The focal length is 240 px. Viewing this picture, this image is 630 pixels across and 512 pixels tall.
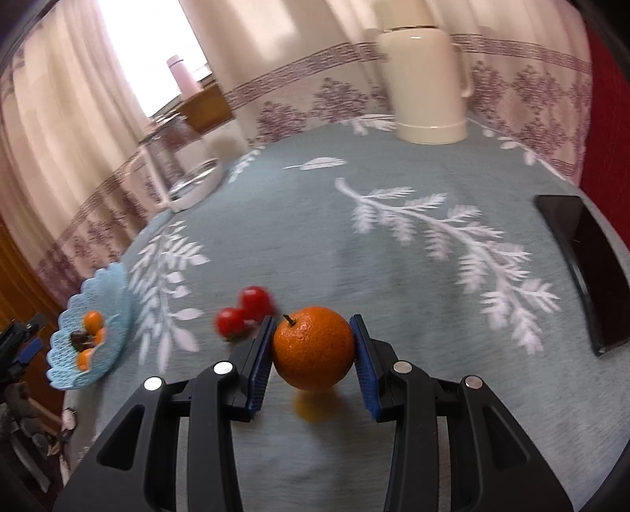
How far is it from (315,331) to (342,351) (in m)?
0.015

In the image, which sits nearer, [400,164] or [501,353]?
[501,353]

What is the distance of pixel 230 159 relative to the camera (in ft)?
2.122

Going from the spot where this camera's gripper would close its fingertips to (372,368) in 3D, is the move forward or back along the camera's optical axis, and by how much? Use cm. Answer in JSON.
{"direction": "back", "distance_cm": 5.4}

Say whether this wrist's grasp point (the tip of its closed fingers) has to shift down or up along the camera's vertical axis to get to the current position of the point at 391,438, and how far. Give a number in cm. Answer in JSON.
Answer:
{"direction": "down", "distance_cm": 6.0}

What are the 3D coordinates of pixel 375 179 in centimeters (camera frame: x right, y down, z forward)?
(7.3, -9.5, 27.0)

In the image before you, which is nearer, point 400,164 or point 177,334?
point 177,334

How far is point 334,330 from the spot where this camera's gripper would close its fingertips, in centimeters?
3.4

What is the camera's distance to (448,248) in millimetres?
171

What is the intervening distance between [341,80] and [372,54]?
0.108 metres

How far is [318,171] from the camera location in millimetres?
330

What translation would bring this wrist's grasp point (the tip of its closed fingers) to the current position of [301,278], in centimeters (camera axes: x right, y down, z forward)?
(-1.1, -2.1, 7.8)

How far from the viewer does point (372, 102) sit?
0.463m

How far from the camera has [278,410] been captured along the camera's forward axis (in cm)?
13.3

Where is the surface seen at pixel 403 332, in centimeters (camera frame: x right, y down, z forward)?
(5.8, 4.6, 14.3)

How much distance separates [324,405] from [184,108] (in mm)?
743

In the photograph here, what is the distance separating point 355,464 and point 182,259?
1.037 ft

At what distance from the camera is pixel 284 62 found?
428 mm

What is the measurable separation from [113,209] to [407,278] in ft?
2.981

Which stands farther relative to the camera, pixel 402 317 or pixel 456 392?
pixel 402 317

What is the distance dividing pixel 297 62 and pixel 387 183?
42.7 centimetres

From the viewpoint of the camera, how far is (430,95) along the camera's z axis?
0.251 m

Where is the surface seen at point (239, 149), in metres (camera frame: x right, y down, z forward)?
(-0.210, -0.317, 0.621)

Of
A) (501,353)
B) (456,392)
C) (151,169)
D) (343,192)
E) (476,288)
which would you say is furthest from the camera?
(151,169)

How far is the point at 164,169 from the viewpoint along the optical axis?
0.413 metres

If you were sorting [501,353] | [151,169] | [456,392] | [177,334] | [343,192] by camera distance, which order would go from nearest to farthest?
1. [456,392]
2. [501,353]
3. [177,334]
4. [343,192]
5. [151,169]

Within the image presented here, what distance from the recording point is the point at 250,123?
0.506m
